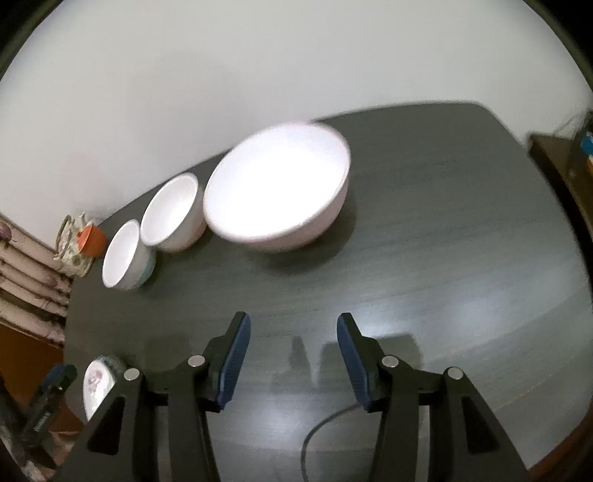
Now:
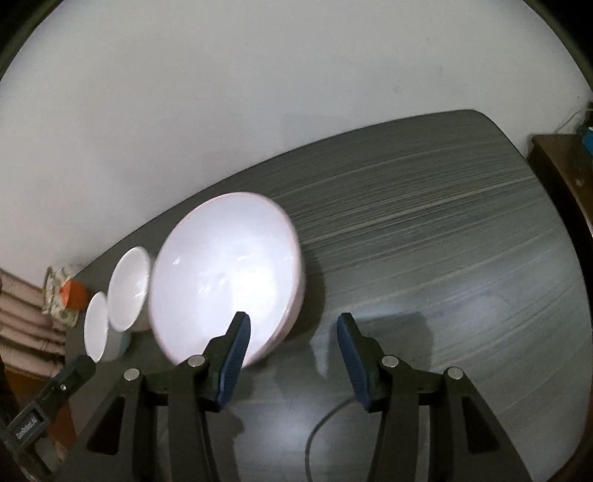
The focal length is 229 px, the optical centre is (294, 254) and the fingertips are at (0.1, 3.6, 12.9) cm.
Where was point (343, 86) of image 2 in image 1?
[363, 70]
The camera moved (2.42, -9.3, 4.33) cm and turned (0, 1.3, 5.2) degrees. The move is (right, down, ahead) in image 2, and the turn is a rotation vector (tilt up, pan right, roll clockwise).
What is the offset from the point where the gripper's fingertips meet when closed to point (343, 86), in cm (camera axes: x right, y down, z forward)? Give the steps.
Match in image 1: (363, 70)
Lens distortion: too large to triangulate
Depth by eye: about 22.0 cm
Right of the camera: about 6.1 cm
Down from the camera: about -20.7 cm
From the fingertips = (right, down, depth) - fingertips = (6.1, -20.7, 22.0) - (0.1, 3.6, 12.9) = (6.0, -24.3, 9.1) cm
Between the fingers? no
